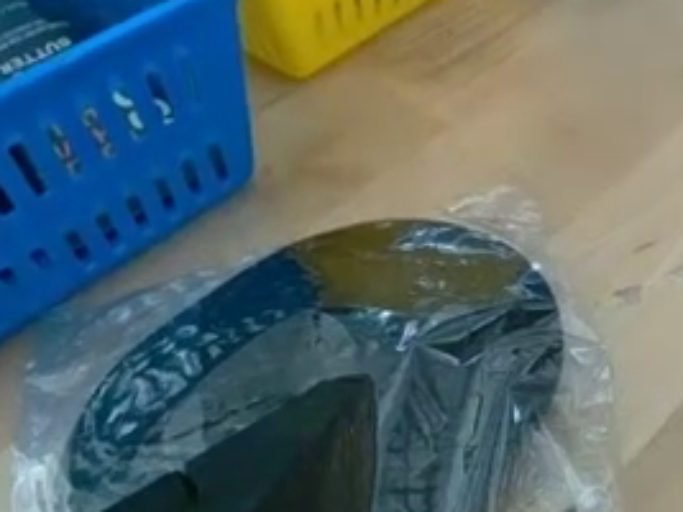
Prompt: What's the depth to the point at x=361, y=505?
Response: The estimated depth of the point at x=361, y=505 from the camera is 9.8 cm.

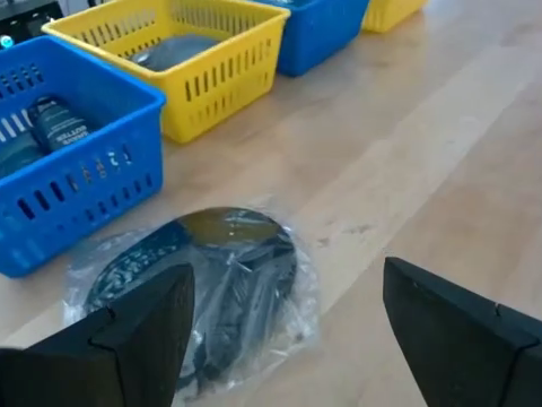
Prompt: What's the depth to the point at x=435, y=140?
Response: The estimated depth of the point at x=435, y=140 from the camera is 22.3 cm.

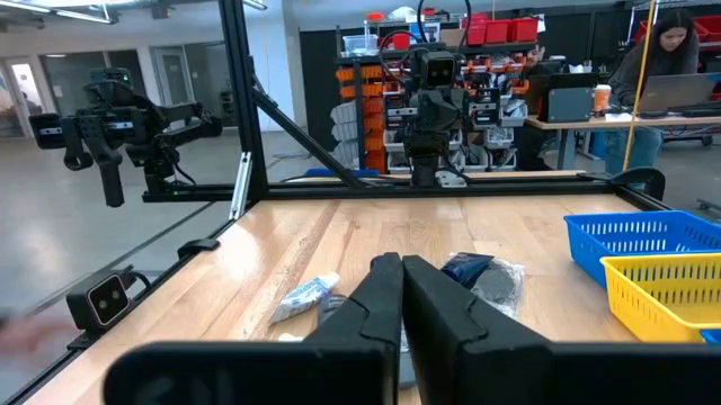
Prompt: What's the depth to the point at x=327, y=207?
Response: The estimated depth of the point at x=327, y=207 from the camera is 72.7 cm.

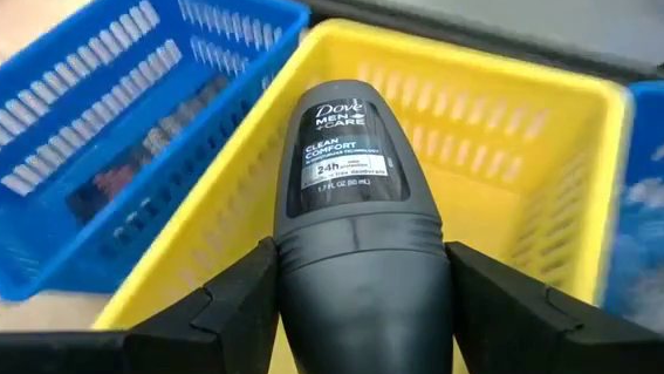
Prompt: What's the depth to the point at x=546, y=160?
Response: The estimated depth of the point at x=546, y=160 from the camera is 14.6 cm.

